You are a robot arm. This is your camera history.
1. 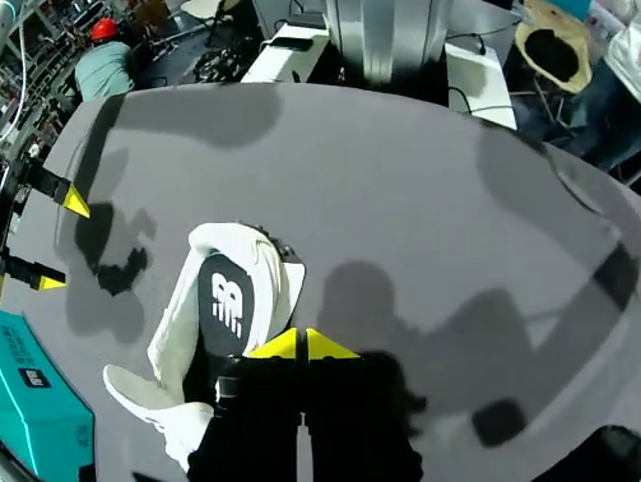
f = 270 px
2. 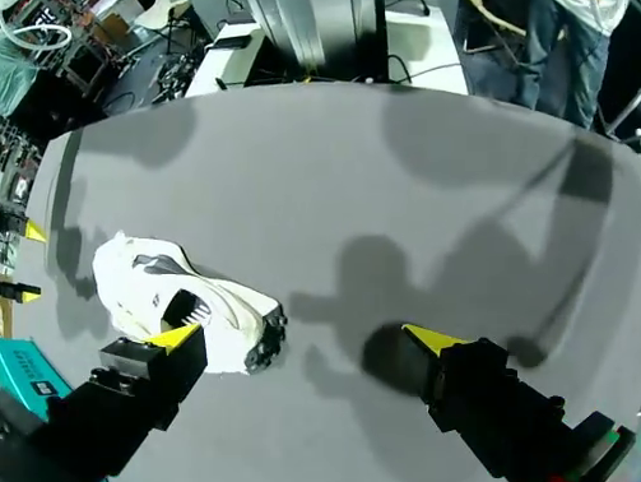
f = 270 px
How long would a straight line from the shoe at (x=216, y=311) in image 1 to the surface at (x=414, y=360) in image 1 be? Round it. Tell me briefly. Just about 20 cm.
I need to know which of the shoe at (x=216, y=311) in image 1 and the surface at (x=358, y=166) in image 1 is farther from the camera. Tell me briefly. The surface at (x=358, y=166) in image 1, I'd say.
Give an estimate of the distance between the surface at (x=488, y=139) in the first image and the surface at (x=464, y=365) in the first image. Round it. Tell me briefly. About 29 cm.
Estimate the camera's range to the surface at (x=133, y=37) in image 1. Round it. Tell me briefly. 152 cm.
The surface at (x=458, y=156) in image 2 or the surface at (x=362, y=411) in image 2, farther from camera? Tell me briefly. the surface at (x=458, y=156) in image 2
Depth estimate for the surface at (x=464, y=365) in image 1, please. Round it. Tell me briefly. Around 23 cm.
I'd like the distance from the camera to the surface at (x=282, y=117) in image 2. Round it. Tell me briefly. It's about 34 cm away.
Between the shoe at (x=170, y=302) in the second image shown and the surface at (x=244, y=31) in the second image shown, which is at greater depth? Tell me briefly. That would be the surface at (x=244, y=31) in the second image shown.
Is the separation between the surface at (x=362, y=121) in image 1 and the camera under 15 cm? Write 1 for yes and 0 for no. 0
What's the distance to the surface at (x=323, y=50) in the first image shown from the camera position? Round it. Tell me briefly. The surface at (x=323, y=50) in the first image shown sits about 72 cm away.
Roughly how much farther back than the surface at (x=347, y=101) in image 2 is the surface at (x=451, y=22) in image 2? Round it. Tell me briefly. Roughly 84 cm farther from the camera.
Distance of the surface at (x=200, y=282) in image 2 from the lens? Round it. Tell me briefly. About 23 cm from the camera.
